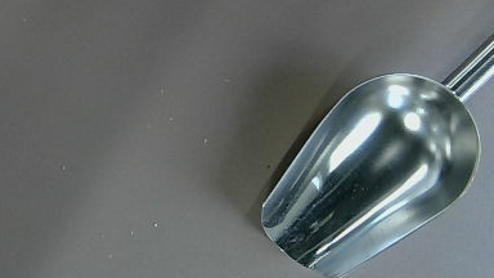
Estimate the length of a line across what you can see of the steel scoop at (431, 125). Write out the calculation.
Real span ≈ 8.1 cm
Edges: (382, 76), (475, 169)
Apparent span = √((475 - 382)² + (169 - 76)²) = 132 px
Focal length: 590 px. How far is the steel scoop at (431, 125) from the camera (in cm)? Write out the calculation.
Depth = focal length × real span / apparent span = 590 × 8.1 / 132 = 36.2 cm
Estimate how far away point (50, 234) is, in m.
0.383
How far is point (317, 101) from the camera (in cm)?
40.2
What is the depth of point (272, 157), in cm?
39.8
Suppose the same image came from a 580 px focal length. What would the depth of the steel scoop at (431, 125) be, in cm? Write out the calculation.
Depth = focal length × real span / apparent span = 580 × 8.1 / 132 = 35.6 cm
